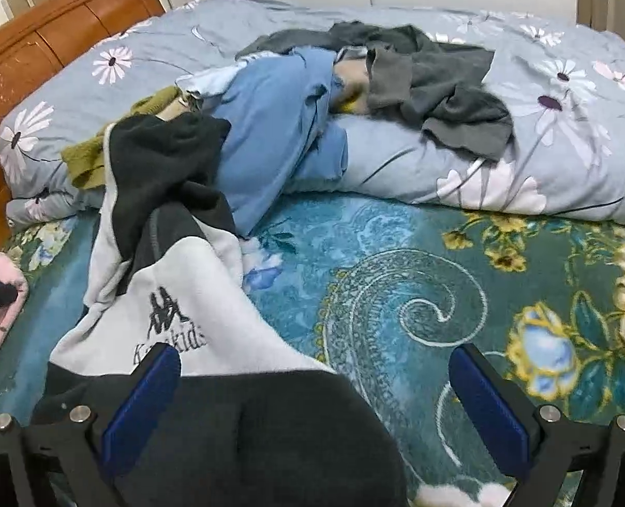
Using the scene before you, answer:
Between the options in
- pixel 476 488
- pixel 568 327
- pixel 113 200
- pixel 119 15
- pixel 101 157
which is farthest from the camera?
pixel 119 15

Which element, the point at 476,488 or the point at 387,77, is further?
the point at 387,77

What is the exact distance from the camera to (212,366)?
231 mm

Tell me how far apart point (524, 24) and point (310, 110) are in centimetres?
89.5

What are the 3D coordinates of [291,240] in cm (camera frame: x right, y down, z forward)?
(-2.3, -1.4, 35.1)

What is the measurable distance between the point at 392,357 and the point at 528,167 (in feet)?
0.795

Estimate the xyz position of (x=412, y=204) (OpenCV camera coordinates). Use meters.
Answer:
(0.110, -0.054, 0.337)

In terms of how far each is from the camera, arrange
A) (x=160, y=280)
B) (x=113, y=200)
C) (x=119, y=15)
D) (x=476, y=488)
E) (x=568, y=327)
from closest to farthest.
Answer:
1. (x=476, y=488)
2. (x=568, y=327)
3. (x=160, y=280)
4. (x=113, y=200)
5. (x=119, y=15)

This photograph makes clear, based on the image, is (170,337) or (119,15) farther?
(119,15)

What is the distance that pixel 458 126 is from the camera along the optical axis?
0.317m

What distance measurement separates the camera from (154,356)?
90 mm

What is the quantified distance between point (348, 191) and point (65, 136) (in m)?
0.705

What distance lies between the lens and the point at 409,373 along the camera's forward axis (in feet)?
0.762

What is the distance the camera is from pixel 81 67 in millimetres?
617

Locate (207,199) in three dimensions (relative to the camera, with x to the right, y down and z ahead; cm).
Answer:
(-11.2, -5.8, 32.5)

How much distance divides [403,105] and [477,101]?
0.089 meters

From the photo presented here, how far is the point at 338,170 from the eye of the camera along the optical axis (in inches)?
13.45

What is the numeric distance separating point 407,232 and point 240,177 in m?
0.208

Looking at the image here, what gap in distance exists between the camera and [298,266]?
0.326m

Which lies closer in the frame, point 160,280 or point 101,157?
point 160,280

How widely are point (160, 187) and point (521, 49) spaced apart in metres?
0.762

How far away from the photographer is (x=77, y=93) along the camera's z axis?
0.598m

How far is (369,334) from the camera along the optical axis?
26.2cm
